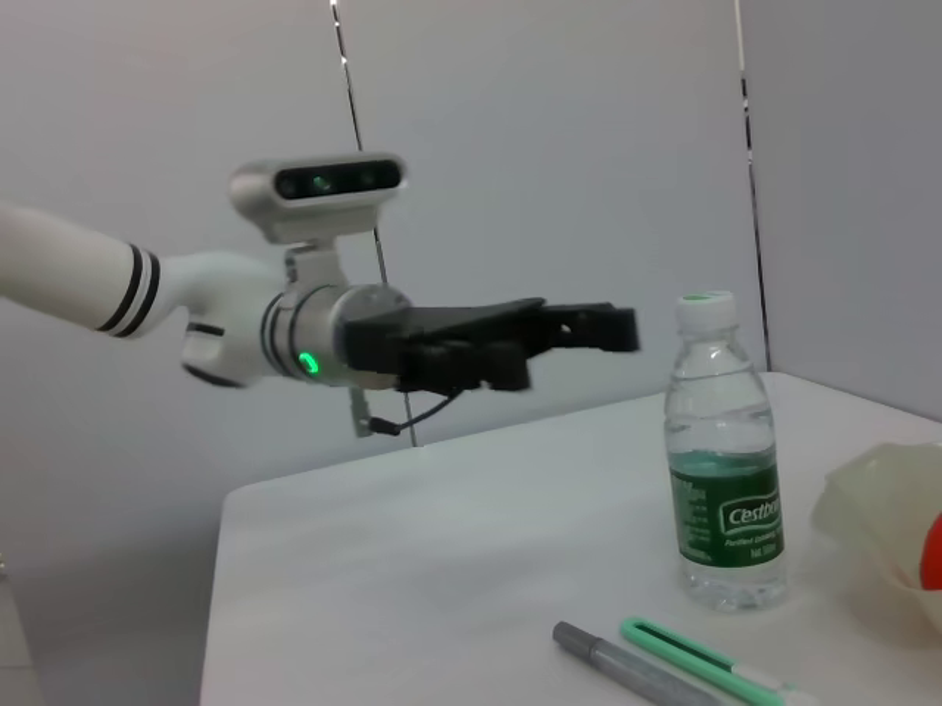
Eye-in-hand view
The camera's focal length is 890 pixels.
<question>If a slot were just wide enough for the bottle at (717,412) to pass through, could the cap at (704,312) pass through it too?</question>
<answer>Yes</answer>
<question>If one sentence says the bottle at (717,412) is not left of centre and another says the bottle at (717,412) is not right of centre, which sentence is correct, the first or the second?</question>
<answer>The first</answer>
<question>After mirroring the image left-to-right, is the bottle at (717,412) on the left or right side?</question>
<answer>Left</answer>
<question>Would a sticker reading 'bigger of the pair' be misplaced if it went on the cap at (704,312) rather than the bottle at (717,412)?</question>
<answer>Yes</answer>
